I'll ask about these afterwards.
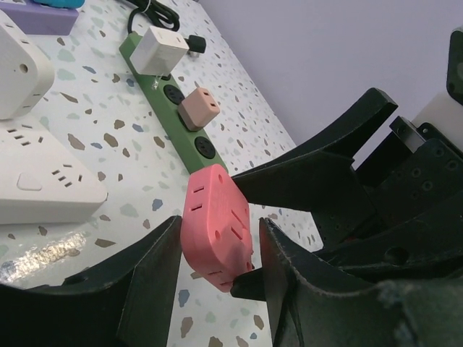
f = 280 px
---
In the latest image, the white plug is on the left.
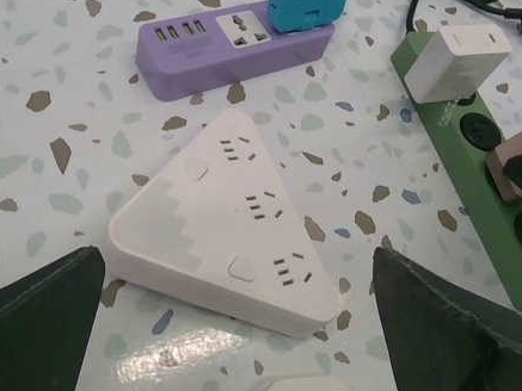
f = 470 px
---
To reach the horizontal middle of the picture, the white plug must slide left.
